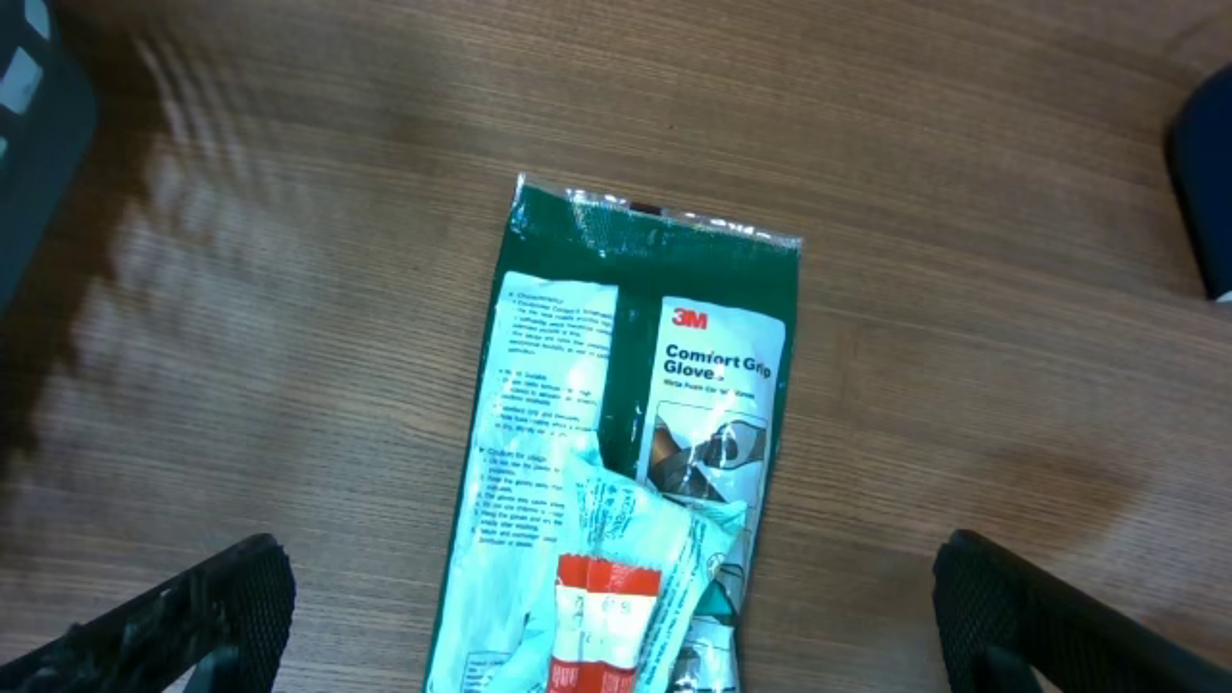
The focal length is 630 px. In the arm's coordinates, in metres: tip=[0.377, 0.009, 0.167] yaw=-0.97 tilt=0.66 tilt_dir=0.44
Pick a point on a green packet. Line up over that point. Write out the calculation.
Green packet: pixel (636, 359)
Where the gripper would land: (570, 508)
Offset right in the image ≈ 0.027 m
Offset up in the image ≈ 0.063 m
Image right, in the arm's axes = (cos(yaw), sin(yaw)) = (cos(-0.97), sin(-0.97)) = (0.565, -0.825)
Image up, in the arm's axes = (-sin(yaw), cos(yaw)) = (0.825, 0.565)
Move = offset right · image right + offset up · image up = 0.027 · (0.565, -0.825) + 0.063 · (0.825, 0.565) = (0.067, 0.013) m
New position = tip + move = (0.377, 0.009) + (0.067, 0.013) = (0.444, 0.022) m
Length of the move = √(0.067² + 0.013²) = 0.068 m
Already lined up (within 0.02 m)? 0.068 ≥ 0.02, so no
